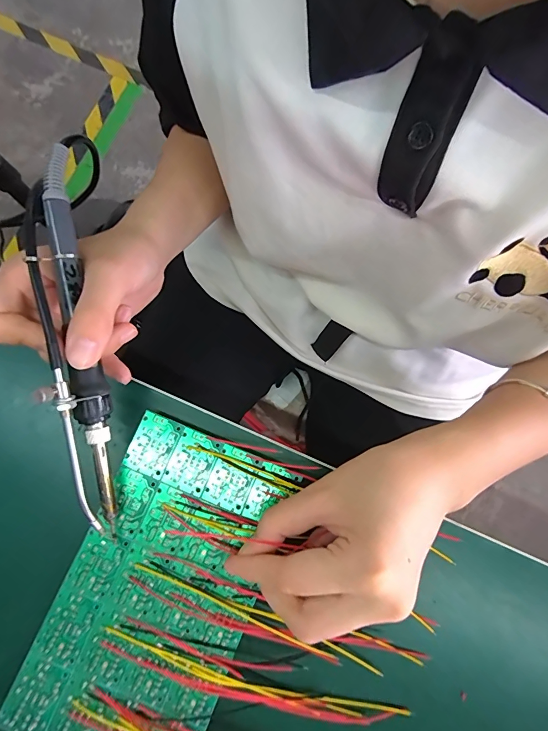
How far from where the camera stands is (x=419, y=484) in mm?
209

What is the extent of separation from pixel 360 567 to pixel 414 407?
289 millimetres

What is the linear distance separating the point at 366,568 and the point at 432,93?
0.203 meters

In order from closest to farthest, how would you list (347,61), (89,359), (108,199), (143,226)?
(347,61) → (89,359) → (143,226) → (108,199)

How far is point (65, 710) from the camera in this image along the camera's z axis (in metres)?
0.206

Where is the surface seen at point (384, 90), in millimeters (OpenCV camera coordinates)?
(50, -124, 178)

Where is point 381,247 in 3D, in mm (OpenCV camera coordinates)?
(69, -76, 254)

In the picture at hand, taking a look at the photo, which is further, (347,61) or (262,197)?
(262,197)

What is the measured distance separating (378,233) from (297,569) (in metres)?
0.198

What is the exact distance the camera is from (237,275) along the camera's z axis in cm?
41.2

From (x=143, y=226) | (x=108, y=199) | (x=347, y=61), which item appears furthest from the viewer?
(x=108, y=199)

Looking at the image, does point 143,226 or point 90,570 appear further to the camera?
point 143,226

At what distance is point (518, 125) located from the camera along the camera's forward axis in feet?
0.558

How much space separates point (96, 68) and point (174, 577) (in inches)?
57.85

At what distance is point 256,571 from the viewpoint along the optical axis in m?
0.197

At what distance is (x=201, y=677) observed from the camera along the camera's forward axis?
0.213 metres

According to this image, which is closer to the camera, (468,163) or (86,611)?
(468,163)

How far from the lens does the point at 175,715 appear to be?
0.208m

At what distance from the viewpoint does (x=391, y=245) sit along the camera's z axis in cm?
24.8

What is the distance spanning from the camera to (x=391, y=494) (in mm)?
198

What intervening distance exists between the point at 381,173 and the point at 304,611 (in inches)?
8.61

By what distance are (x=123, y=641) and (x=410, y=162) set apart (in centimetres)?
28.6

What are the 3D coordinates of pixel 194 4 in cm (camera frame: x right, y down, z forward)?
(-4.2, -19.0, 20.8)
